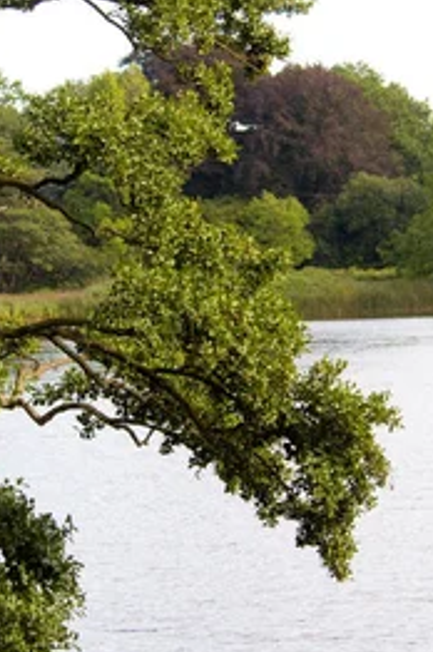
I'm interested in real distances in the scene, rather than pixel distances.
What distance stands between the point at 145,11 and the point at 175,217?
198 centimetres

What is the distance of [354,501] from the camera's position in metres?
13.3

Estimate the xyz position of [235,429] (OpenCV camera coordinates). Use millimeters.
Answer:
(121, 671, 13236)

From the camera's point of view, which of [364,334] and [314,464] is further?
[364,334]

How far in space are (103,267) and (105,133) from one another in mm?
61584

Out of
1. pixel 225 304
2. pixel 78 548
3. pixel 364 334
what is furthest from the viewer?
pixel 364 334

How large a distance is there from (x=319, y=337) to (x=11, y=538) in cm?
5456

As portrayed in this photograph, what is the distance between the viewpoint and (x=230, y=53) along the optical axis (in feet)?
48.1

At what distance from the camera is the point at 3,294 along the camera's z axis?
2808 inches

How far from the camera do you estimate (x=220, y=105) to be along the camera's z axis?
14304 mm

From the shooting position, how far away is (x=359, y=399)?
13.1 meters

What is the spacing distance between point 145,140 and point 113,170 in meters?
0.34

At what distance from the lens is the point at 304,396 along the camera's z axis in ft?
43.0

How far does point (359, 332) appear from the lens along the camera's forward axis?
71.6m

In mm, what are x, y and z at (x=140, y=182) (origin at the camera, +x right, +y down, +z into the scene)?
(-487, -917, 12929)

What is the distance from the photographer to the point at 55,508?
92.3 feet

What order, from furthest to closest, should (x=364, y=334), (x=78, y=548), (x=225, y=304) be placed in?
(x=364, y=334) > (x=78, y=548) > (x=225, y=304)

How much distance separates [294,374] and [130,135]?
1881mm

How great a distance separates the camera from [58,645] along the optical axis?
1392 centimetres

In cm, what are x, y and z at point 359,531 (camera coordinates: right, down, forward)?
(181, 260, 2588)

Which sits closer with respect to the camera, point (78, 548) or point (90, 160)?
point (90, 160)

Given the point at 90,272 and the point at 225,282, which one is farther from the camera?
the point at 90,272

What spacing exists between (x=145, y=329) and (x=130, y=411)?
3.50ft
